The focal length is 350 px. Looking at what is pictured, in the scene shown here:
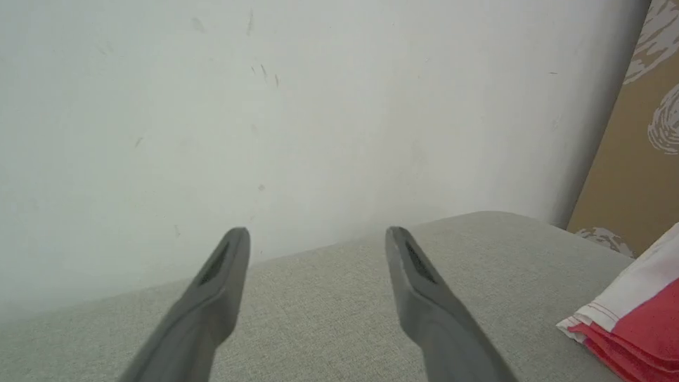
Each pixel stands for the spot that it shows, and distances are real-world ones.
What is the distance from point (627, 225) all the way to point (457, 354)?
1.071 metres

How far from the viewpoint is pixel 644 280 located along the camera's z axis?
29.1 centimetres

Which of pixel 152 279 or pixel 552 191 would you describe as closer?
pixel 152 279

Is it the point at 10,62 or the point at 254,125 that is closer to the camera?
the point at 10,62

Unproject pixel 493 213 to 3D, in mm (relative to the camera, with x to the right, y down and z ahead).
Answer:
(261, 37, 594)

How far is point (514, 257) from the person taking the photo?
43.5 centimetres

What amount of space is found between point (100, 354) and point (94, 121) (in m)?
0.256

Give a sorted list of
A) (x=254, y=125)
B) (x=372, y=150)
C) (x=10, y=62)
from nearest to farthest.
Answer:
(x=10, y=62), (x=254, y=125), (x=372, y=150)

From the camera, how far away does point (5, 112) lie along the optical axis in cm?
33.5

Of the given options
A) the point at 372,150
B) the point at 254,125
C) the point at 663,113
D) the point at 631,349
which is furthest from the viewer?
the point at 663,113

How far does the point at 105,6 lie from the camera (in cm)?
34.4

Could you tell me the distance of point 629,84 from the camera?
2.701ft

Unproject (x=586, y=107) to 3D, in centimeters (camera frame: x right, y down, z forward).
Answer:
(64.2, -21.7, 90.1)

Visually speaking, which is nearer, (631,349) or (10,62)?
(631,349)

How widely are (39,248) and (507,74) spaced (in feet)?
2.691

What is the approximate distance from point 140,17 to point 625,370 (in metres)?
0.552

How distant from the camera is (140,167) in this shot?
0.422 meters

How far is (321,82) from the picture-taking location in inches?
19.76

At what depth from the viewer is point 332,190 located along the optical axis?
0.585 m

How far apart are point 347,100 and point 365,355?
380 millimetres

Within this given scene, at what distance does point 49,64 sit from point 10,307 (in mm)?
303

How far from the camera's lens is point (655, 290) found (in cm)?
28.4

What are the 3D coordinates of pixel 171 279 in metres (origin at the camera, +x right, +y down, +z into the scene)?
(-0.245, 0.130, 0.498)
